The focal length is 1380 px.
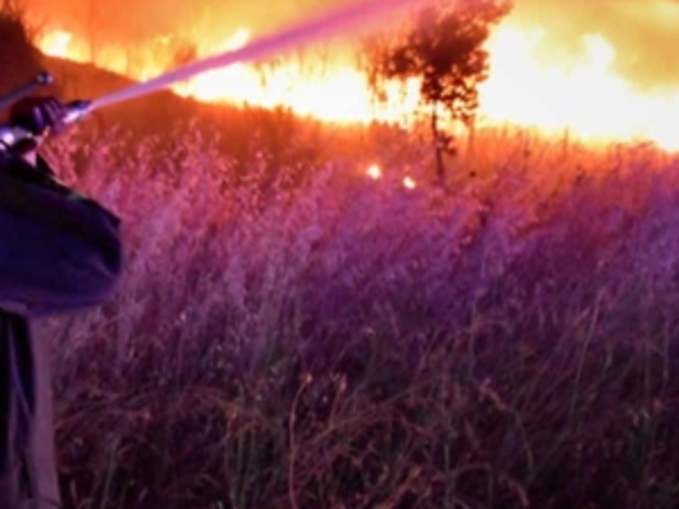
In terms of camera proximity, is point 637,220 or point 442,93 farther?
point 442,93

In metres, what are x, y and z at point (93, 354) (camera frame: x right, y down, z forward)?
(-0.79, 0.32, 4.41)

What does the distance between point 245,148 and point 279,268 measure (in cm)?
387

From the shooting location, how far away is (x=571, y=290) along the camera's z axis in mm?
5724

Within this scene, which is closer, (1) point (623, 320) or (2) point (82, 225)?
(2) point (82, 225)

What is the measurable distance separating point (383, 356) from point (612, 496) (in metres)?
0.87

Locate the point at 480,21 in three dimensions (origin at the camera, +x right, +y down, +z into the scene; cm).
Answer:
(112, -188, 1145)

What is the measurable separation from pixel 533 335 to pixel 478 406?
2.26 ft

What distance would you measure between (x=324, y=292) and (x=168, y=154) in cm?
124

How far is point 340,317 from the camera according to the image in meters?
5.23

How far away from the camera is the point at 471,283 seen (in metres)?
5.67

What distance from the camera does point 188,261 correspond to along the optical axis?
5188 mm

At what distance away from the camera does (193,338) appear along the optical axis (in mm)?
4619

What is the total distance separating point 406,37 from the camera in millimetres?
9236

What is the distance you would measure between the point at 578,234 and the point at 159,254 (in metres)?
2.55

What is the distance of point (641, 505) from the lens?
4.52m

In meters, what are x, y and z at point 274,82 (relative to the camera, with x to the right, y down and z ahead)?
(-0.38, -1.00, 8.04)

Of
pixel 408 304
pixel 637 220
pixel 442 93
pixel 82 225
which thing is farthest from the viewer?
pixel 442 93

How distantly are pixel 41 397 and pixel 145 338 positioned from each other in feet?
7.26

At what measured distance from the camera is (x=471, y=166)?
7.60 meters

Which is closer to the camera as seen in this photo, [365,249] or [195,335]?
[195,335]

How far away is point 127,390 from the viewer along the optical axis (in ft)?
14.0

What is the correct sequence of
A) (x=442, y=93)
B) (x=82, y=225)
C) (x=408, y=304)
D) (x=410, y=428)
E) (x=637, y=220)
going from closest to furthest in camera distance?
(x=82, y=225), (x=410, y=428), (x=408, y=304), (x=637, y=220), (x=442, y=93)
